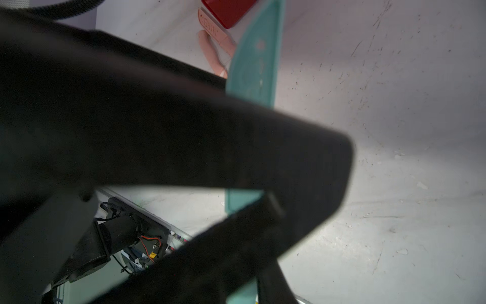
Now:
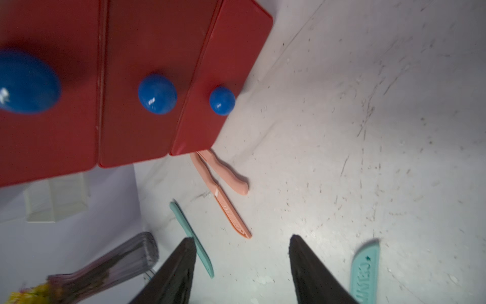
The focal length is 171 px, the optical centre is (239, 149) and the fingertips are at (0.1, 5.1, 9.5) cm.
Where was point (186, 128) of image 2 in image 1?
out of view
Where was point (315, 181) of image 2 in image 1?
[328, 62]
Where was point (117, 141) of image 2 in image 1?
out of view
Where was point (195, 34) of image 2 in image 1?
out of view
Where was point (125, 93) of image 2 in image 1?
out of view
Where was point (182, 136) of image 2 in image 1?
out of view
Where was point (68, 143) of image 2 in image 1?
out of view
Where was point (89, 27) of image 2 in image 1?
out of view
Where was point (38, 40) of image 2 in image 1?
out of view
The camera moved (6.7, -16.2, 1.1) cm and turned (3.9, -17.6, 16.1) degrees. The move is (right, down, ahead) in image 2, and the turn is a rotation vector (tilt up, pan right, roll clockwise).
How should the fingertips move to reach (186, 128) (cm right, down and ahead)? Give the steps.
Match in image 1: out of view, so can't triangulate
Depth by eye ≈ 21.5 cm
Right of the camera ≈ -6.7 cm
Down from the camera ≈ -2.4 cm
From the fingertips = (right, down, depth) - fingertips = (-6.7, -2.4, 21.5) - (0.1, 5.1, 9.5) = (-6.8, -7.5, 12.0) cm
Is that point where the fingertips would close? no
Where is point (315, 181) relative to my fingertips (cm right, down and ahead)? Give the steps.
Match in image 1: (328, 62)
Lens distortion: small
Without the rotation = (328, 62) rotated by (-3.9, 17.6, -16.1) degrees = (369, 27)
Shift in y = 27 - 181 = -154 px
Pixels from centre = 27 - 149 = -122 px
Depth = (focal length · move down - pixels from centre · move ahead) / shift = (171 · (-16.2) - (-122) · 1.1) / (-154) = (-2770.2 - (-134.2)) / (-154) = -2636 / (-154) = 17.1 cm
Right of the camera ≈ 7.6 cm
Down from the camera ≈ 3.0 cm
From the fingertips = (right, down, depth) - fingertips = (7.6, 3.0, 17.1) - (0.1, 5.1, 9.5) = (7.5, -2.1, 7.6) cm
Is that point where the fingertips would close? no
